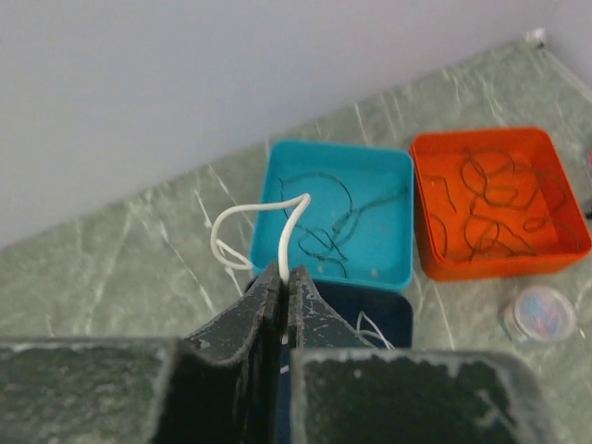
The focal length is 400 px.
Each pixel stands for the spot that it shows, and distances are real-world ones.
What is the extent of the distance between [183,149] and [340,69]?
0.24 metres

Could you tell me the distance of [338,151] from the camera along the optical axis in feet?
1.72

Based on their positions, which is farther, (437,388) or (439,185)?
(439,185)

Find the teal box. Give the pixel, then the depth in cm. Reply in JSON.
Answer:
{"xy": [395, 268], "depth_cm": 49.1}

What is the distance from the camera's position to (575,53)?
0.65 m

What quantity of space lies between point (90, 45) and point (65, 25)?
0.087 ft

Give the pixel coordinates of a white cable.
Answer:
(289, 231)

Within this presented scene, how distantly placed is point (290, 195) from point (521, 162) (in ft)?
1.07

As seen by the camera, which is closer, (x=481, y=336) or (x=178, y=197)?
(x=481, y=336)

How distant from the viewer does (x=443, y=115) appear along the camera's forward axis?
0.60 metres

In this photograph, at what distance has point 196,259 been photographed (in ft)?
1.68

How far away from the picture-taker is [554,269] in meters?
0.47

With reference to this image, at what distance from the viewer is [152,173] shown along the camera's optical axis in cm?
54.5

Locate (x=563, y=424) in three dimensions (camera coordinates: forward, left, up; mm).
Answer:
(414, -286, -216)

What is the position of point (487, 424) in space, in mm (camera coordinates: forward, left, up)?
(30, -15, -15)

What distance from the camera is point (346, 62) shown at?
0.54 metres

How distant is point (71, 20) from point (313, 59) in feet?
0.90

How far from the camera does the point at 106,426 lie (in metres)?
0.03
